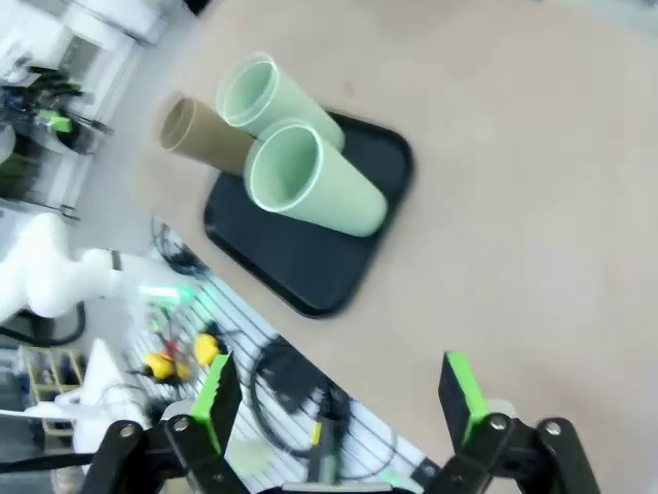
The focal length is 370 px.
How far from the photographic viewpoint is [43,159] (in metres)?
2.941

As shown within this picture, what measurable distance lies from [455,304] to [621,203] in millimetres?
217

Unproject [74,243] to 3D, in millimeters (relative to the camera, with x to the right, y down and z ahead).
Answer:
(-2690, -188, 3276)

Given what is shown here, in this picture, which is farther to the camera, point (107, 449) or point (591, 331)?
point (591, 331)

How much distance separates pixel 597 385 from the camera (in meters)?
0.290

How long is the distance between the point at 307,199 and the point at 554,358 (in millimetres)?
289

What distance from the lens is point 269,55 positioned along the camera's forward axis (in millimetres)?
628

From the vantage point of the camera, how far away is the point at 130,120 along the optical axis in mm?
2903

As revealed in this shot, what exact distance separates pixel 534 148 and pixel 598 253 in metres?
0.137

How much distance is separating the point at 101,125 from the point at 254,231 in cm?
373.9

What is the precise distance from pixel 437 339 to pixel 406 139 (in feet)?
0.814

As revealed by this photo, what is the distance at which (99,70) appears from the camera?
9.721 feet

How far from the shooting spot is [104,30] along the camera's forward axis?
275.9 cm

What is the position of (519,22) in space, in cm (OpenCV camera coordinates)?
(25.5, -32.3, 38.5)

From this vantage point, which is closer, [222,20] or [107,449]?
[107,449]

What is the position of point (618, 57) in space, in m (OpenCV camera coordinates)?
(0.355, -0.252, 0.309)

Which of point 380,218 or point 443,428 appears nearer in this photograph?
point 443,428

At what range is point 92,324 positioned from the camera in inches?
109.74

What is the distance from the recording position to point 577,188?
33.3 cm

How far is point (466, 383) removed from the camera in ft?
0.402

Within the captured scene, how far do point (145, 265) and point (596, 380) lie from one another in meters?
0.886

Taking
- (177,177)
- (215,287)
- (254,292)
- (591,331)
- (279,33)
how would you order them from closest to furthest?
(591,331) < (254,292) < (279,33) < (177,177) < (215,287)

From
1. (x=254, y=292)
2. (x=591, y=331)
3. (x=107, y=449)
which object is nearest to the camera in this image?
(x=107, y=449)
